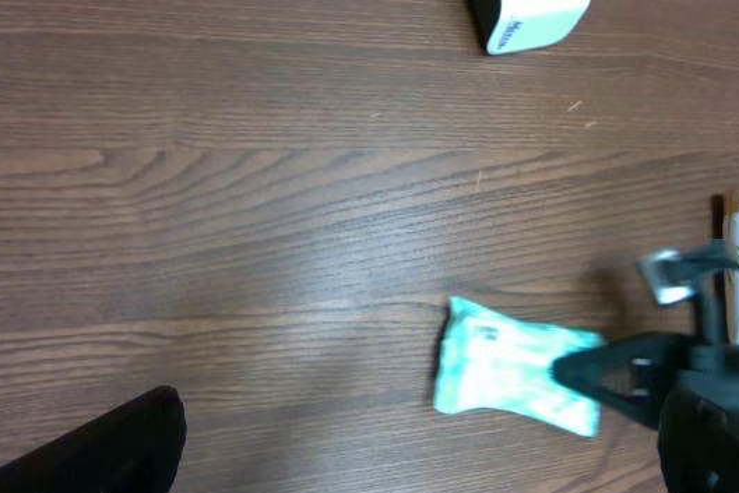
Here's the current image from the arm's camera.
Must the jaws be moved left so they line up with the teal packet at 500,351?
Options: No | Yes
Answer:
No
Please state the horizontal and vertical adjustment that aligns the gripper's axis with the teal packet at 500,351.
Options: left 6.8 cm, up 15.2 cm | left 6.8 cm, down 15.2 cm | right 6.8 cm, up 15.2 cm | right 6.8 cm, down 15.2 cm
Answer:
right 6.8 cm, down 15.2 cm
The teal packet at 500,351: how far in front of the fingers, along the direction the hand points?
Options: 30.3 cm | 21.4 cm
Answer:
21.4 cm
